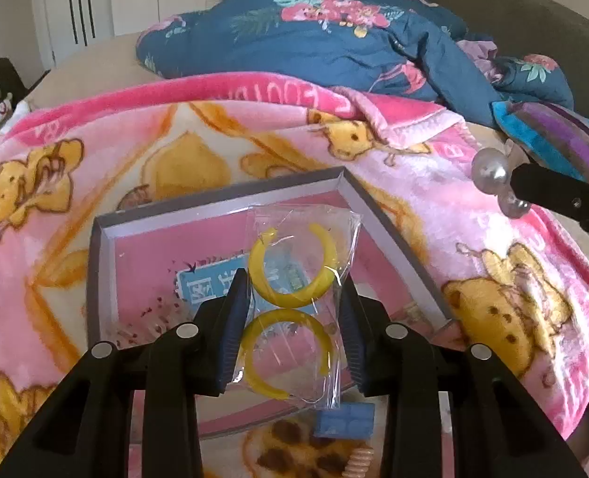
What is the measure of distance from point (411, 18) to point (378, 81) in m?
0.171

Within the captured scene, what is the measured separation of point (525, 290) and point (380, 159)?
289 millimetres

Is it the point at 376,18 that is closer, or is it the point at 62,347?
the point at 62,347

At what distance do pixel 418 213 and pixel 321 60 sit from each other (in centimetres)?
32.4

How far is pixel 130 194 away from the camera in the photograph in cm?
32.9

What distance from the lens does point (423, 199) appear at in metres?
0.371

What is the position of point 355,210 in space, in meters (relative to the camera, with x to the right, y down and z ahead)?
(0.075, -0.034, 0.349)

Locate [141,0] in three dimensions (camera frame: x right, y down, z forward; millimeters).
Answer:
(-1229, -1850, 1454)

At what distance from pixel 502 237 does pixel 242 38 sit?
0.571 metres

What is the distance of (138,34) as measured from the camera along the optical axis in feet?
3.145

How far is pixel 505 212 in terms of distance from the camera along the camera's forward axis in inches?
4.98

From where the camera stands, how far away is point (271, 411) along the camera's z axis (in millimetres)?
201

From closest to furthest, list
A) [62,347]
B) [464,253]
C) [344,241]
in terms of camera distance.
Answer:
[344,241], [62,347], [464,253]

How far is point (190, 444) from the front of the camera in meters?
0.046

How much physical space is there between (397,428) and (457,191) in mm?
408

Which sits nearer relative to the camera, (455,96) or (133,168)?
(133,168)

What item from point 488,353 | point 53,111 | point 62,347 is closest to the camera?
point 488,353

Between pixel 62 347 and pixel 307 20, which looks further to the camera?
pixel 307 20

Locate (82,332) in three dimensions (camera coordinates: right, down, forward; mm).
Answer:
(-201, 96, 213)

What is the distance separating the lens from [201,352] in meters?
0.074

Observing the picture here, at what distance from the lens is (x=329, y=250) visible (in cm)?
11.0

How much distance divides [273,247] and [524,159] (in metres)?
0.146

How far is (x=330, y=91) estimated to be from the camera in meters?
0.456
